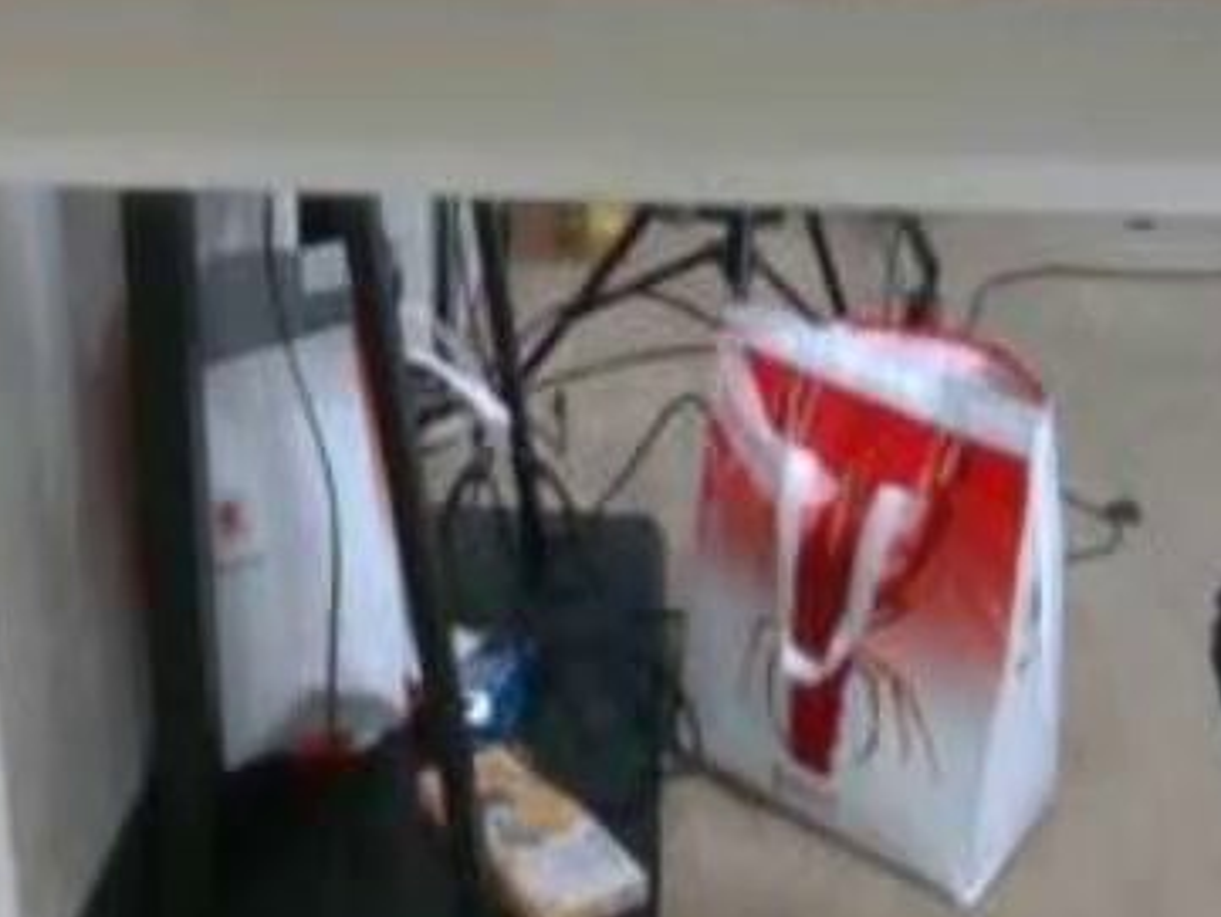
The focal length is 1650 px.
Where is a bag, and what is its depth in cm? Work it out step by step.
Pixel: (884, 549)
Edges: (693, 589), (1060, 625)
Apparent size = sqrt((1060 - 693)^2 + (625 - 589)^2) = 369 px
Physical size ≈ 31.1 cm
Depth = focal length * physical size / apparent size = 1650 * 31.1 / 369 = 139.1 cm
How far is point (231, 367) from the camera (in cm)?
119.9
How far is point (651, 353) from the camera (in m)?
2.247
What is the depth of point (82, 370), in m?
1.145
